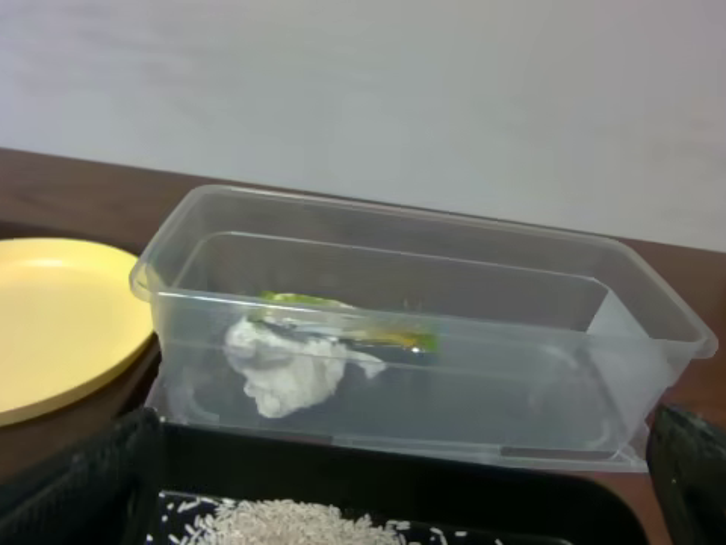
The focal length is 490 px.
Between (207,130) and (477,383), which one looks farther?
(207,130)

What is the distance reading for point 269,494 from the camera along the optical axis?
0.257m

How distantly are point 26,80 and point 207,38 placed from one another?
0.210 meters

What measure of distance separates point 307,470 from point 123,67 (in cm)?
49.8

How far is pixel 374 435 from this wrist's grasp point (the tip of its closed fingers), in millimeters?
208

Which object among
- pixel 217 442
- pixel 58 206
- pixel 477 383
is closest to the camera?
pixel 217 442

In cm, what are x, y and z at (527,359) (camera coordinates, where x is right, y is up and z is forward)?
(9.0, -4.7, 26.2)

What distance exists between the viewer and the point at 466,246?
14.12 inches

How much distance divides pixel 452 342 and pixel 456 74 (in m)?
0.387

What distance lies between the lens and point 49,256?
0.401 m

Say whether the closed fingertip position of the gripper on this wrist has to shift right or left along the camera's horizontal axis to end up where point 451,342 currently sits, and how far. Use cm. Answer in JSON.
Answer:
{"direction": "right", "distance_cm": 4.1}

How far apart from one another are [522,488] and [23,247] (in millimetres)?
399

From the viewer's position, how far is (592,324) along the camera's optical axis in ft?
1.231

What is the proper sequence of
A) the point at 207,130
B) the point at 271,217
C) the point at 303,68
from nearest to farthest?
the point at 271,217, the point at 303,68, the point at 207,130

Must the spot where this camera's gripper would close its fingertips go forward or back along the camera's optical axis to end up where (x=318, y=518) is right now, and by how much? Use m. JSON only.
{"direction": "forward", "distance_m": 0.156}

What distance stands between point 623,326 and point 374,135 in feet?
1.175

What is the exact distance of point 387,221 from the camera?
348 mm

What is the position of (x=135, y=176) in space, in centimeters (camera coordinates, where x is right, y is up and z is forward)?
(-26.1, 11.1, 58.2)

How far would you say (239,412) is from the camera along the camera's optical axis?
0.292 metres

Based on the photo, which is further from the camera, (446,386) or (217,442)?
(446,386)

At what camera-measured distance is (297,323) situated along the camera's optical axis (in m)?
0.252

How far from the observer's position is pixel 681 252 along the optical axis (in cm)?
61.7

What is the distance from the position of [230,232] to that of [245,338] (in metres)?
0.104

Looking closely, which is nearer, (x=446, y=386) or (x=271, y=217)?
(x=446, y=386)

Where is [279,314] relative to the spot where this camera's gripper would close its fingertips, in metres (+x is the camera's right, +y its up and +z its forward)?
(-0.048, 0.014, 0.154)

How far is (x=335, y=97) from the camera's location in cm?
55.8

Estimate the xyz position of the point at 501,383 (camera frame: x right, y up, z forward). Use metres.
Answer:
(0.079, -0.063, 0.274)
